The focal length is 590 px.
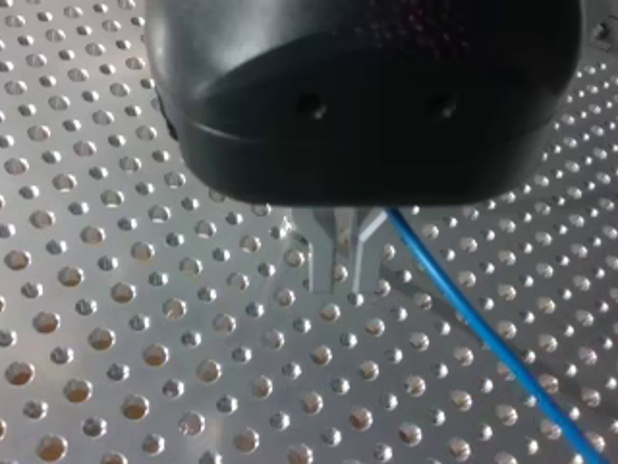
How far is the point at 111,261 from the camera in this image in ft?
0.758

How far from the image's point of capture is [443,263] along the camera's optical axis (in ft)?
0.899

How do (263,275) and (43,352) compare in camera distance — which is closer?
(43,352)

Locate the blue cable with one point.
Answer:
(483, 335)

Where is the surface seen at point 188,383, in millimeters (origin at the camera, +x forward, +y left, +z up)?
(211, 44, -55)

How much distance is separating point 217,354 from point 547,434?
0.138 m

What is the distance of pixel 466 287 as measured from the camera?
0.270 metres

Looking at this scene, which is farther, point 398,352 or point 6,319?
point 398,352

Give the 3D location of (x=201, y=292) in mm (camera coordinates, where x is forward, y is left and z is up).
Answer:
(234, 43, -24)

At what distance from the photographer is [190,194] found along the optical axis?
25.7cm

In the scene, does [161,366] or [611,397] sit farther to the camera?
[611,397]

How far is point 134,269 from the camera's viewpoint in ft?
0.754

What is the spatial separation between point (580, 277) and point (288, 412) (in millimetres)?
168

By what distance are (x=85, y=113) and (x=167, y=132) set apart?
0.037m

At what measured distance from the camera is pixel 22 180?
9.38 inches

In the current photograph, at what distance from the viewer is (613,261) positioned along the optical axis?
308 mm

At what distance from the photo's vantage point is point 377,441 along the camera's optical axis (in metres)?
0.219

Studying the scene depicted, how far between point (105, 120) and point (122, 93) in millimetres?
20
